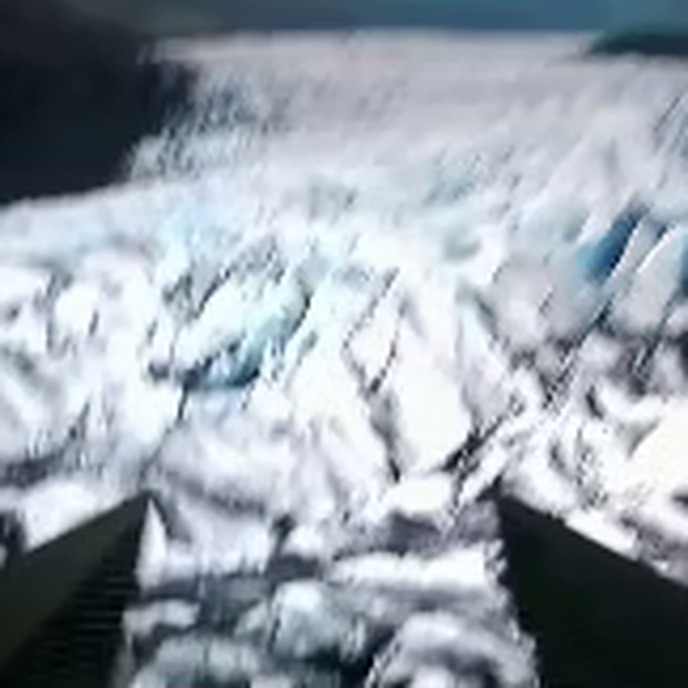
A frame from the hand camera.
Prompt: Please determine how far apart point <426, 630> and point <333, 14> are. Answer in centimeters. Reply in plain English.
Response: My estimate is 41 cm.

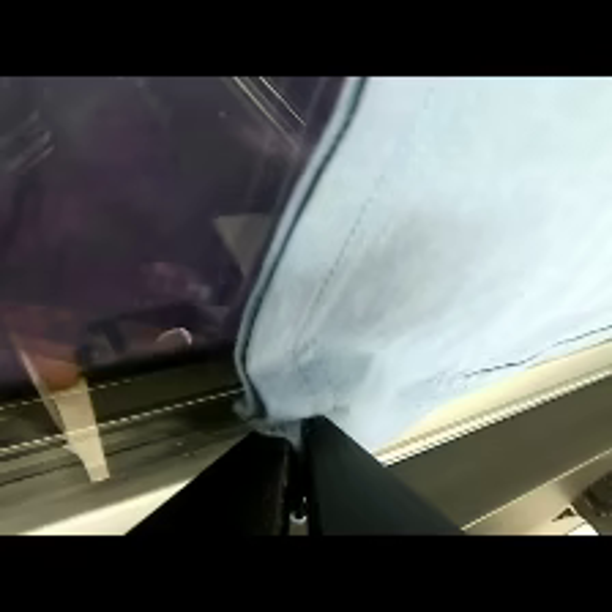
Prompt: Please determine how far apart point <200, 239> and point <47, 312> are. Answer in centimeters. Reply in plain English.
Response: My estimate is 3 cm.

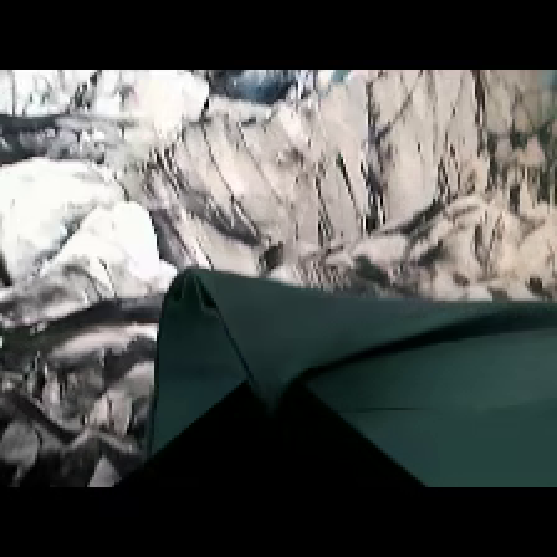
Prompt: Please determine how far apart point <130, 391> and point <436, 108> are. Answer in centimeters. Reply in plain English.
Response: My estimate is 23 cm.

